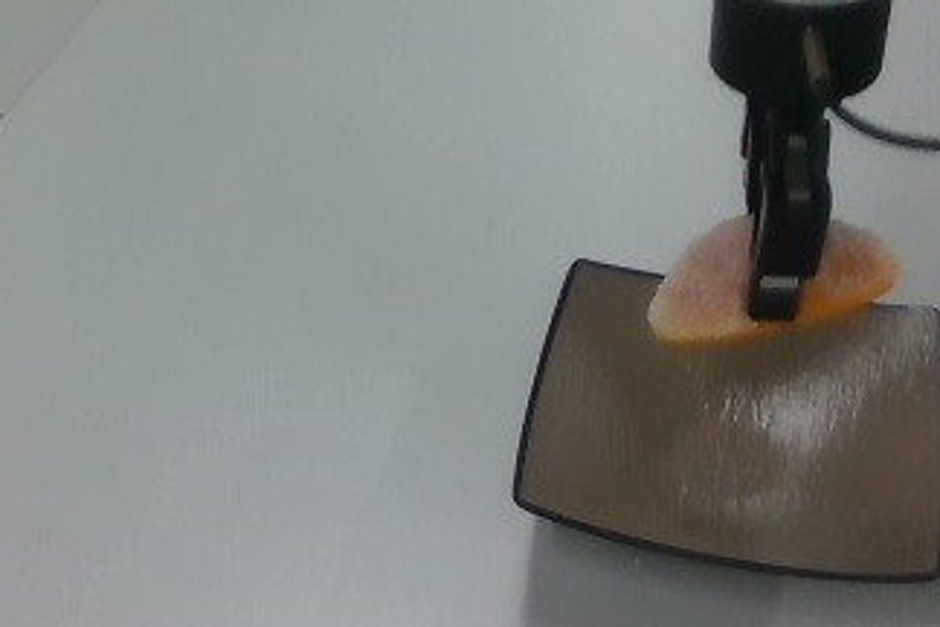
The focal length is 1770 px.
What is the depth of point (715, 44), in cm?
79.1
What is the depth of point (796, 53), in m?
0.758
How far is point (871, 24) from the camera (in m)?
0.756
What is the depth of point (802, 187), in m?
0.767
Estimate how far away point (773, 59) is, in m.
0.763
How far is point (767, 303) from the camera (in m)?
0.839
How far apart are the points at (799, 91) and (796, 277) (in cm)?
11.0
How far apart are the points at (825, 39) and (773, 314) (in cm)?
15.6
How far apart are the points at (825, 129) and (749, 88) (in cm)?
4.8
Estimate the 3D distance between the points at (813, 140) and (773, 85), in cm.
3.2
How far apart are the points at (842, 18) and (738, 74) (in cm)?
5.3
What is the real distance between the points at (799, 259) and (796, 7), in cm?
11.5
